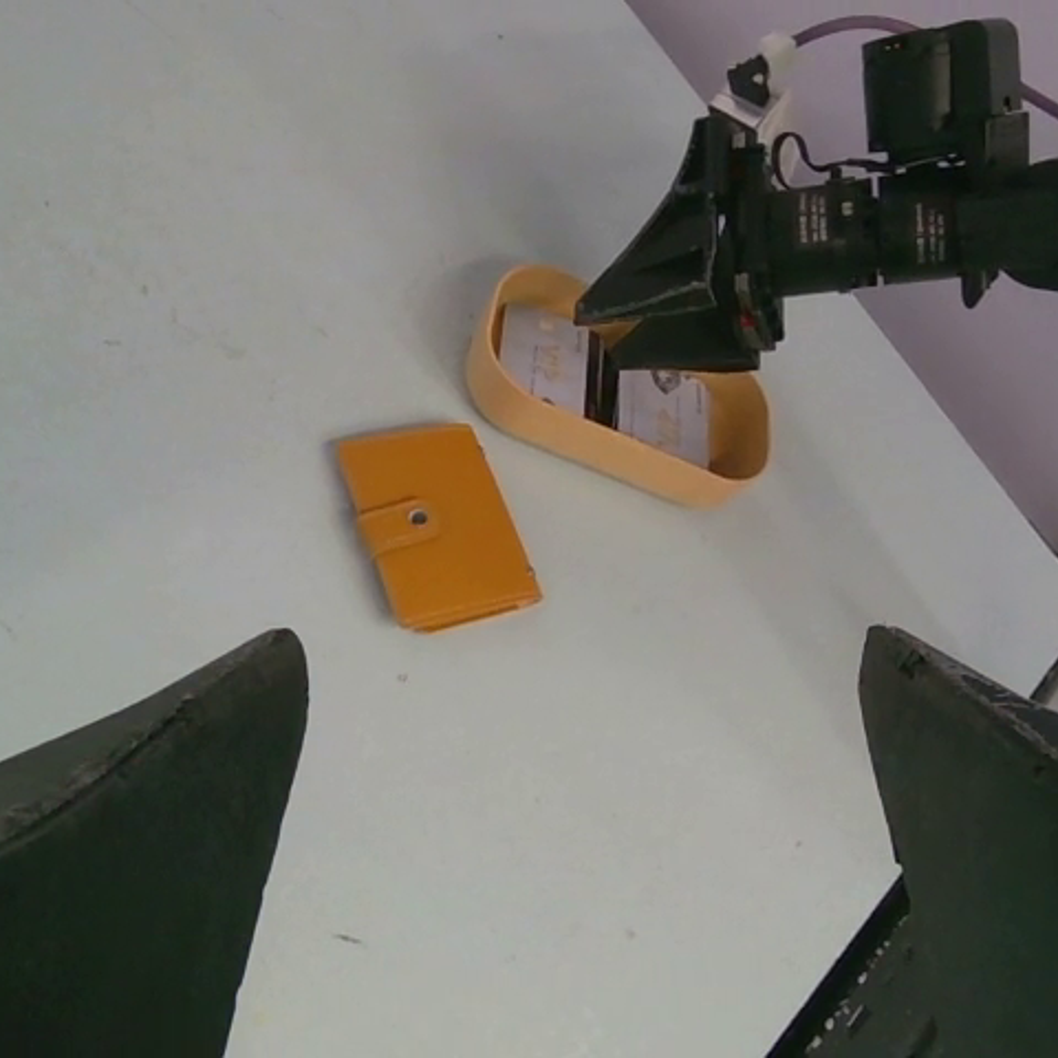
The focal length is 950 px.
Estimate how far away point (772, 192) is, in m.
0.488
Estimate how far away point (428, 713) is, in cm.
44.6
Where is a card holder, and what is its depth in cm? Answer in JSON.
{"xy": [439, 538], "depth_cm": 47.4}
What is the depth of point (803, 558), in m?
0.615
